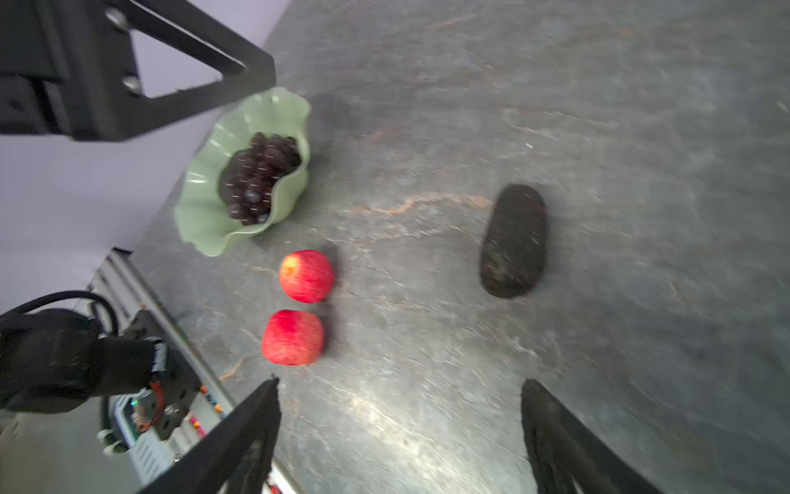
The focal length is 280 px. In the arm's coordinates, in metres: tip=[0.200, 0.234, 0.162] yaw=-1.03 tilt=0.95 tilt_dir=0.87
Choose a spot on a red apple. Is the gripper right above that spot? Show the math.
Red apple: at (292, 345)
Going straight down, the gripper lands at: (474, 377)
Error right in the image ≈ -0.150 m
Error up in the image ≈ 0.025 m
Image right, in the arm's axes = (cos(yaw), sin(yaw)) = (cos(-1.03), sin(-1.03)) = (0.515, -0.857)
Image up, in the arm's axes = (-sin(yaw), cos(yaw)) = (0.857, 0.515)
Move = error right · image right + error up · image up = -0.150 · (0.515, -0.857) + 0.025 · (0.857, 0.515) = (-0.056, 0.141) m
Goal = tip + move = (0.200, 0.234) + (-0.056, 0.141) = (0.144, 0.375) m
Length of the move = √((-0.056)² + 0.141²) = 0.152 m
Lined up (within 0.02 m)? 0.152 ≥ 0.02, so no
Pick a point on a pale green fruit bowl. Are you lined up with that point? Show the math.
Pale green fruit bowl: at (275, 112)
Going straight down, the gripper lands at: (474, 377)
Error right in the image ≈ -0.237 m
Error up in the image ≈ 0.324 m
Image right, in the arm's axes = (cos(yaw), sin(yaw)) = (cos(-1.03), sin(-1.03)) = (0.515, -0.857)
Image up, in the arm's axes = (-sin(yaw), cos(yaw)) = (0.857, 0.515)
Move = error right · image right + error up · image up = -0.237 · (0.515, -0.857) + 0.324 · (0.857, 0.515) = (0.156, 0.370) m
Goal = tip + move = (0.200, 0.234) + (0.156, 0.370) = (0.356, 0.604) m
Length of the move = √(0.156² + 0.370²) = 0.402 m
Lined up (within 0.02 m)? 0.402 ≥ 0.02, so no
